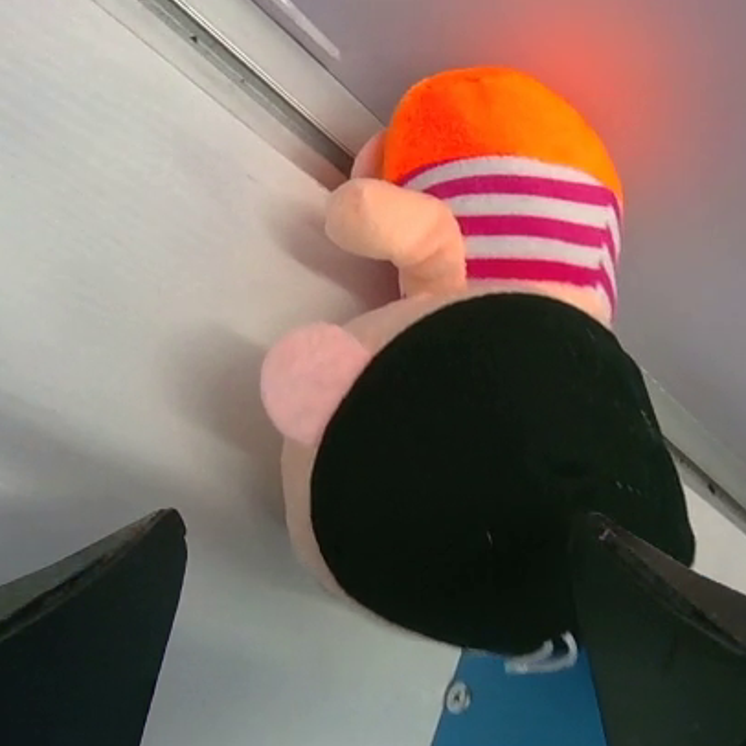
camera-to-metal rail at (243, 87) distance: 0.223 m.
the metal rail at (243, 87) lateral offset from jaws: 0.047 m to the left.
